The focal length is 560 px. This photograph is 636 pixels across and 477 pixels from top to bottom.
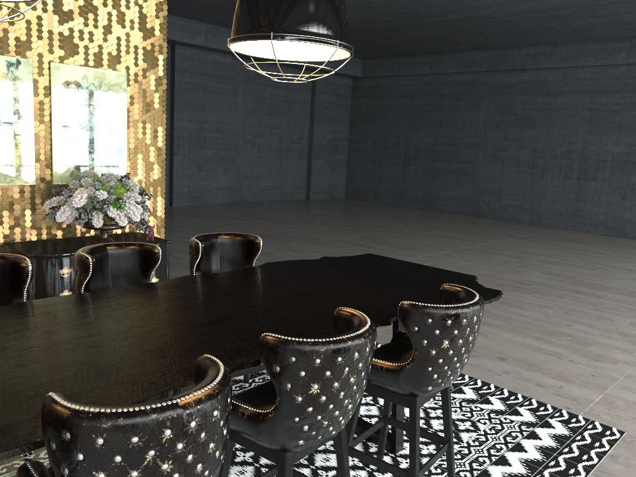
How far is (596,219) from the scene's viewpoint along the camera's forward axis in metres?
12.9

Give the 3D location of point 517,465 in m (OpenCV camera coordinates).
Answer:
(1.13, 1.28, 3.15)

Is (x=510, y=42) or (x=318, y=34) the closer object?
(x=318, y=34)

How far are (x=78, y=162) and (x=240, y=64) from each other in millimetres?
10173

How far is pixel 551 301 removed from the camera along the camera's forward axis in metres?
6.77

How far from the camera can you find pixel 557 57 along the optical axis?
13.0m

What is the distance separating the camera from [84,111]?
5135 millimetres

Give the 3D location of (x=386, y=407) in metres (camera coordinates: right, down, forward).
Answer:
(0.36, 0.90, 2.97)

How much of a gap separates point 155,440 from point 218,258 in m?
2.45

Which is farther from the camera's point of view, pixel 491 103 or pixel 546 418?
pixel 491 103

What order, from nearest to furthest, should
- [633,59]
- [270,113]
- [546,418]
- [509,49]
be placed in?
[546,418] → [633,59] → [509,49] → [270,113]

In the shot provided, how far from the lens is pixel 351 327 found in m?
2.13

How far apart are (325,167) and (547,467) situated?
14609 millimetres

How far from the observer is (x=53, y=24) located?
4.86m

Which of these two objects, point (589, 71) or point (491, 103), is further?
point (491, 103)

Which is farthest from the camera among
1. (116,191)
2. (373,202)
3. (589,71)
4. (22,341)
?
(373,202)

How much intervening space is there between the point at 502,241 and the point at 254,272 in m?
8.76

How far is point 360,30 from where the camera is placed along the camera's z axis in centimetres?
1267

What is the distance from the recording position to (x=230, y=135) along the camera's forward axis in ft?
48.3

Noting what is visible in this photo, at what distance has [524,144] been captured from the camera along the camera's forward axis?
548 inches

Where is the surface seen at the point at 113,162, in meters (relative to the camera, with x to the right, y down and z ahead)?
(-1.99, -0.74, 5.42)

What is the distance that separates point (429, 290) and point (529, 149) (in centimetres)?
1184

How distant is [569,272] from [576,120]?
6018 millimetres
